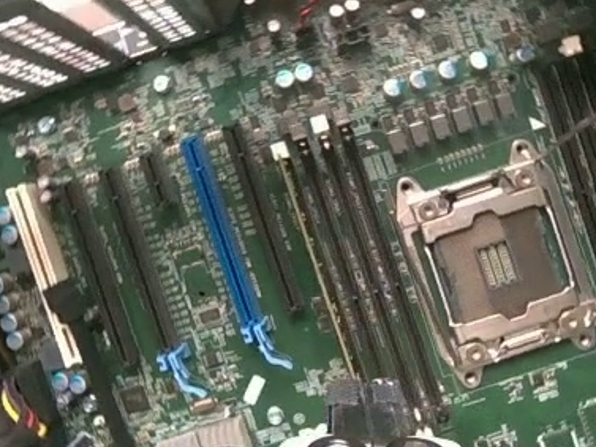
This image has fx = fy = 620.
The actual distance between the point at x=448, y=166 and the point at x=206, y=95 is close to 11.9 centimetres.
From the lens, the point at x=95, y=436 is about 30.8 centimetres away.
From the point at x=193, y=296 to the point at x=95, y=436 it is 8.4 centimetres.
The point at x=416, y=49 has a depth from the camera of 28.6 centimetres.
In camera coordinates, the point at x=448, y=166 has a depth of 28.8 centimetres.
Taking depth into account, the point at x=7, y=338 and the point at x=416, y=49 are 23.5 centimetres apart.
Measured from the camera, the point at x=7, y=338 is 29.8 centimetres away.
Along the camera's viewing axis, the point at x=206, y=95 is 29.3 centimetres out.
